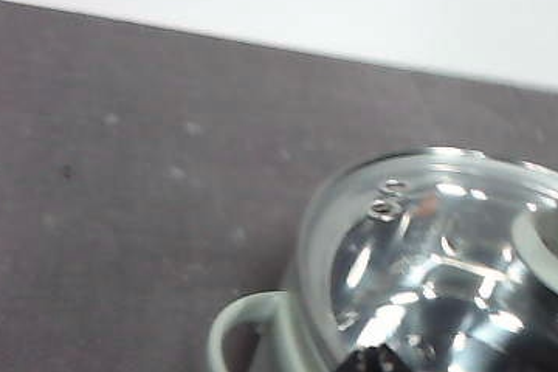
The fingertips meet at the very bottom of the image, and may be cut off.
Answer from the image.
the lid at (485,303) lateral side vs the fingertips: right
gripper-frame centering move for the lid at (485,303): right by 6.2 cm and down by 10.3 cm
